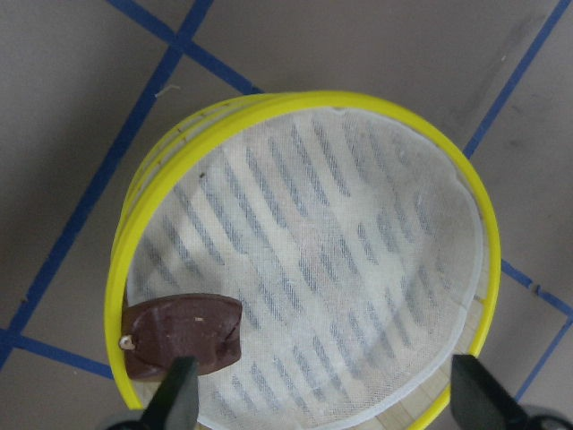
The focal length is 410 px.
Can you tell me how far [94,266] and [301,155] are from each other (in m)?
0.176

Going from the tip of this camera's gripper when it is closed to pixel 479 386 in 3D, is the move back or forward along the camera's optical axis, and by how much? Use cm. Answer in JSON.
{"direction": "back", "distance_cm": 3.8}

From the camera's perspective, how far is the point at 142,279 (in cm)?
21.4

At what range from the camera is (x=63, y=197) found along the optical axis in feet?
0.921

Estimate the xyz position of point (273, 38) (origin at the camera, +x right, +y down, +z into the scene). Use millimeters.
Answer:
(-12, -125, 295)

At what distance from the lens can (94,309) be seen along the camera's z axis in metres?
0.305

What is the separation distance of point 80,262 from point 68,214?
3.6 cm

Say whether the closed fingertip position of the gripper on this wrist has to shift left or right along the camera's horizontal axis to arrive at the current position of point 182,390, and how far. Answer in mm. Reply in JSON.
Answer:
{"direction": "left", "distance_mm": 45}

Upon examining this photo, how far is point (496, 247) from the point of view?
0.794ft

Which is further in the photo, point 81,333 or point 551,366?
point 551,366

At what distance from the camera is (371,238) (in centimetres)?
26.0

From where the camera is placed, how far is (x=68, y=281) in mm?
295

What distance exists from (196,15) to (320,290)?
199mm

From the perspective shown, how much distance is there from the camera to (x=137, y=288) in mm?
211

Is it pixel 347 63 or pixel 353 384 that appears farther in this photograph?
pixel 347 63

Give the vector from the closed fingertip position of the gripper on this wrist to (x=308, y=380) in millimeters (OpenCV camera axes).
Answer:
(0, 51, 113)

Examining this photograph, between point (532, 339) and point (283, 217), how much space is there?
36.6 cm

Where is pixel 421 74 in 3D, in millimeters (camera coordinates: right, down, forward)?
(106, -113, 334)

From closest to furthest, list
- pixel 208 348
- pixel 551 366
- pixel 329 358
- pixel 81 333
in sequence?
pixel 208 348 → pixel 329 358 → pixel 81 333 → pixel 551 366

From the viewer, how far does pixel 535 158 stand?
1.275 ft

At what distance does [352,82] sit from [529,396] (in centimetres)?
41.3

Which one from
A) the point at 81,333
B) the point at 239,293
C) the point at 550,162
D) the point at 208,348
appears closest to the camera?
the point at 208,348

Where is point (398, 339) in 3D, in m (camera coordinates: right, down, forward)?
(0.073, 0.085, 0.280)

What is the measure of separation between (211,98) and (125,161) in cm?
7.4

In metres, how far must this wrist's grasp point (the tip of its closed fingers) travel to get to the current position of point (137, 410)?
0.093

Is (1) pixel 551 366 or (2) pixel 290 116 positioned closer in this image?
(2) pixel 290 116

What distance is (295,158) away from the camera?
232 mm
